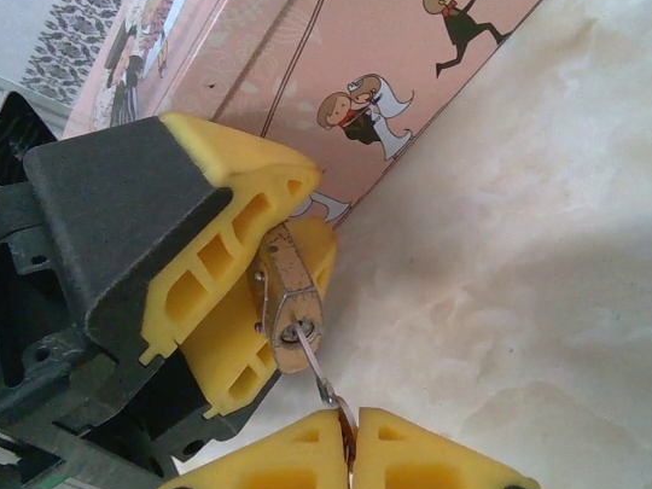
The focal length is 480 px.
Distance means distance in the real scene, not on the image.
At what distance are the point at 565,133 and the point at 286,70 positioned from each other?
84 mm

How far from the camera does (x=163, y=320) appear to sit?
101 mm

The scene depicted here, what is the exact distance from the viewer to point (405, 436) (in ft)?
0.255

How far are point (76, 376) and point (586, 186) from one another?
12.8 cm

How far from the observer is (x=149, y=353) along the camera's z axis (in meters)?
0.101

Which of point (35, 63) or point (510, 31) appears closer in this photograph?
point (510, 31)

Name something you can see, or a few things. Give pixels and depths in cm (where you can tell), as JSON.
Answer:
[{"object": "key", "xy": [313, 354]}, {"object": "padlock", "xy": [281, 296], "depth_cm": 10.8}]

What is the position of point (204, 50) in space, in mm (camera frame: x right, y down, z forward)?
(-34, -54, 134)

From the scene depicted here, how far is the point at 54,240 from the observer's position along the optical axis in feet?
0.333

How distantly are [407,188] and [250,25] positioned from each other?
0.079 m

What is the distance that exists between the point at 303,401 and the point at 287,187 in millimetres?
98

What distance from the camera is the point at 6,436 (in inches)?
3.60

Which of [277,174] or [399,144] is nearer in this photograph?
[277,174]

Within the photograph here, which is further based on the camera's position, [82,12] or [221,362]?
[82,12]

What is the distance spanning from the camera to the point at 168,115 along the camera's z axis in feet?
0.398

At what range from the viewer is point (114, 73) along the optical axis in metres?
0.230

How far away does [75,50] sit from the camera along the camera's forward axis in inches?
26.34

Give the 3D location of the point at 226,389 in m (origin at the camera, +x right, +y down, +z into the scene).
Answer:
(-0.027, 0.039, 0.127)
